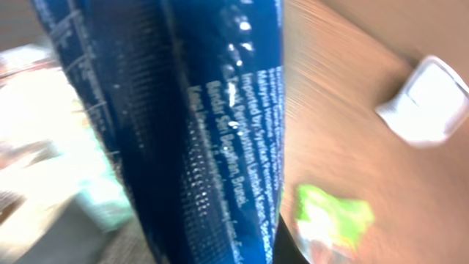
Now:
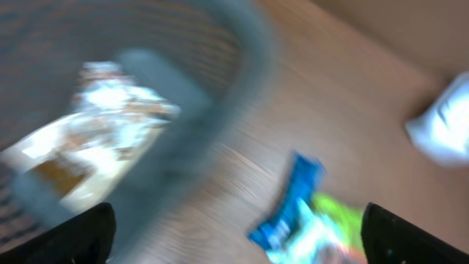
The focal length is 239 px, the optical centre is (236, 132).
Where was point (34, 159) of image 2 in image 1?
out of view
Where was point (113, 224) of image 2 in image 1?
on the gripper
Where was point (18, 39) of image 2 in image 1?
out of view
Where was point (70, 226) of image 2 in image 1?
on the gripper
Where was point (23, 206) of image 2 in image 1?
out of view
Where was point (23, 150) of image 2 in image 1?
out of view
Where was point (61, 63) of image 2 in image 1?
out of view
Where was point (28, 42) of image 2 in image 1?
out of view
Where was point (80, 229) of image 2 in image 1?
on the gripper
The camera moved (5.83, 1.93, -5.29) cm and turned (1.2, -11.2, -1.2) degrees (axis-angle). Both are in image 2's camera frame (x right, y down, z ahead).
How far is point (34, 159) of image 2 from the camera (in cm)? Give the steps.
In image 1: out of view, so can't triangulate
Depth ≈ 43.7 cm
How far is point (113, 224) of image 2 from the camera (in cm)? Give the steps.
In image 1: it moves with the camera, so can't triangulate
Depth ≈ 8.9 cm
